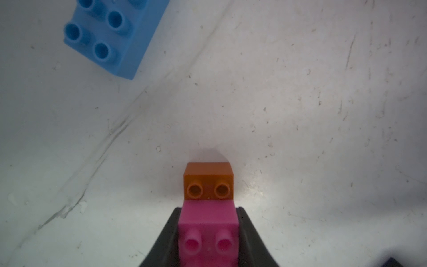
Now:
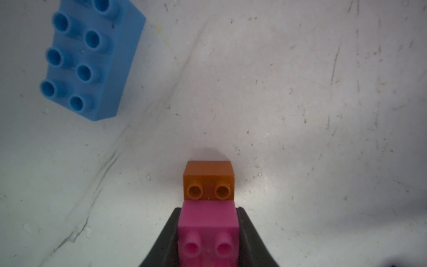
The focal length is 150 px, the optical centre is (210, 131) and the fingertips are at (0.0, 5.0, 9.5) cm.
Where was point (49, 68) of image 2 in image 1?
[77, 10]
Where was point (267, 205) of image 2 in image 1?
[276, 186]
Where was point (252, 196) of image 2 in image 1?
[262, 177]
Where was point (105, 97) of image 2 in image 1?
[129, 52]
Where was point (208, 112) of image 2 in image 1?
[228, 85]
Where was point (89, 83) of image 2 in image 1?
[117, 32]
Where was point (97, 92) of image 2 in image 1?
[122, 46]
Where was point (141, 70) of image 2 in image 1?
[166, 35]
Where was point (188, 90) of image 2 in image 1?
[211, 60]
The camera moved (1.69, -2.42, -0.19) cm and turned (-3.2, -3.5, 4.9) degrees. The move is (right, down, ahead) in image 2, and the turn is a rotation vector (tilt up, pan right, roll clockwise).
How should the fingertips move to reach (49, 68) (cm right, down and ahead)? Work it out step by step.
Match in image 1: (77, 10)
Lens distortion: small
Without the rotation = (77, 10) rotated by (3.2, 3.5, -4.9) degrees = (77, 14)
Shift in y = 14 - 68 = -54 px
Pixels from centre = 14 - 131 = -117 px
Depth = (focal length * move down - pixels from centre * move ahead) / shift = (150 * (-2.42) - (-117) * (-0.19)) / (-54) = (-363 - 22.23) / (-54) = -385.23 / (-54) = 7.1 cm
Right of the camera ~ -7.7 cm
Down from the camera ~ -2.8 cm
From the fingertips = (right, down, depth) - fingertips = (-7.7, -2.8, 7.1) - (0.0, 5.0, 9.5) = (-7.7, -7.8, -2.4) cm
Between the fingers? no
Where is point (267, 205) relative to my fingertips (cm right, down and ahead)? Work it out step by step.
Match in image 1: (276, 186)
Lens distortion: small
Without the rotation = (276, 186) rotated by (3.2, 3.5, -4.9) degrees = (290, 172)
Shift in y = 172 - 205 = -33 px
Pixels from centre = 172 - 131 = 41 px
Depth = (focal length * move down - pixels from centre * move ahead) / shift = (150 * (-2.42) - 41 * (-0.19)) / (-33) = (-363 - (-7.79)) / (-33) = -355.21 / (-33) = 10.8 cm
Right of the camera ~ 4.1 cm
Down from the camera ~ 5.0 cm
From the fingertips = (right, down, depth) - fingertips = (4.1, 5.0, 10.8) - (0.0, 5.0, 9.5) = (4.1, 0.0, 1.3) cm
Between the fingers? maybe
